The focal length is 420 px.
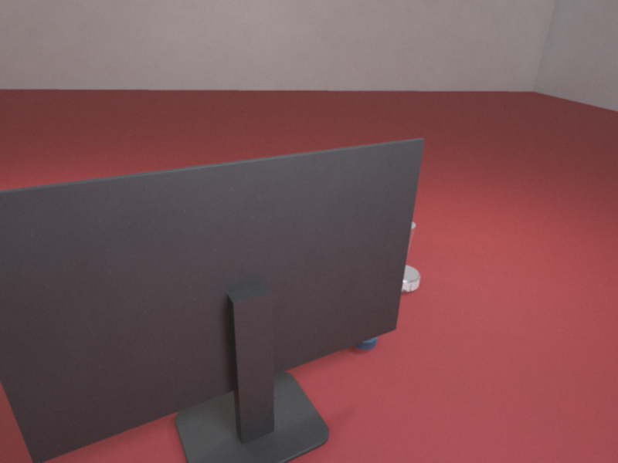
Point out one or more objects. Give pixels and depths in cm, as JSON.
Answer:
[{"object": "monitor", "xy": [195, 296], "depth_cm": 54.0}]

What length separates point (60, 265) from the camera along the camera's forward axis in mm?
444

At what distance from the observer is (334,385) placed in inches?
31.00

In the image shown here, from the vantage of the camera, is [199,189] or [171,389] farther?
[171,389]

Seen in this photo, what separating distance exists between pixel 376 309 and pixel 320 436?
223 millimetres

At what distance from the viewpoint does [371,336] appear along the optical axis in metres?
0.752

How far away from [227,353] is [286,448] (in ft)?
0.625

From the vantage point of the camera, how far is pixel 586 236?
4.553ft

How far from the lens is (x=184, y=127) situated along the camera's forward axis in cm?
260.0

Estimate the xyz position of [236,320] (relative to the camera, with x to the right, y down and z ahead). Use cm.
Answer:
(-9.5, 11.7, 55.5)

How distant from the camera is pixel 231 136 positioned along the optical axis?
2428 millimetres

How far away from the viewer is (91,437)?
21.67 inches

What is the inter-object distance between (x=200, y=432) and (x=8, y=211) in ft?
1.490

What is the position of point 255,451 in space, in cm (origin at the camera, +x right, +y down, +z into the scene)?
(-8.3, 33.9, 65.1)

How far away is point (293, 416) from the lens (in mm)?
711

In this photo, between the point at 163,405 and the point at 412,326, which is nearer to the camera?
the point at 163,405

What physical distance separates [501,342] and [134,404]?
73.3 cm

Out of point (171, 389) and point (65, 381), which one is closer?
point (65, 381)
